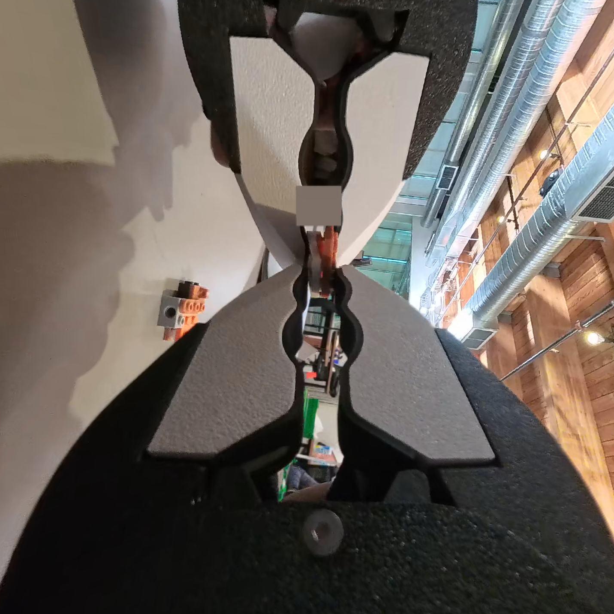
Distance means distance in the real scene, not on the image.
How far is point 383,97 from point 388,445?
110mm

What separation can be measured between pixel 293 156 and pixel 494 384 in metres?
0.097

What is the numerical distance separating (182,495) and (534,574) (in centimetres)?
5.3

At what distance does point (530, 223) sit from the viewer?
324.7 centimetres

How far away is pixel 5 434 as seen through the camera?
0.110m

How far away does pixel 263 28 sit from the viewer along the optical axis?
102 millimetres

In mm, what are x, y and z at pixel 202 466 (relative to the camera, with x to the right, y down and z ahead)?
(-19, 28, 65)

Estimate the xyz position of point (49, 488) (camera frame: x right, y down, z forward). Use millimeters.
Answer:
(-43, 30, 62)

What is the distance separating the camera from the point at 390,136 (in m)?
0.121

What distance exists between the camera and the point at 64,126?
0.362ft

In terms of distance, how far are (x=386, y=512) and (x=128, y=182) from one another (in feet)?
0.492

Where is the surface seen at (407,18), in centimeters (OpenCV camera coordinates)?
(3.2, -9.2, 10.3)

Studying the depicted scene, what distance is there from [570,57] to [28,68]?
5.416 metres

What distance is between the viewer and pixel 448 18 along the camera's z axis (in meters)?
0.103

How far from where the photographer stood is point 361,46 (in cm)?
12.2

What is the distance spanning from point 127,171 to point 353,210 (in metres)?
0.094

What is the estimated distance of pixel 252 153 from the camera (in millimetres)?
120

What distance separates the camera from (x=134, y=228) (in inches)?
6.03
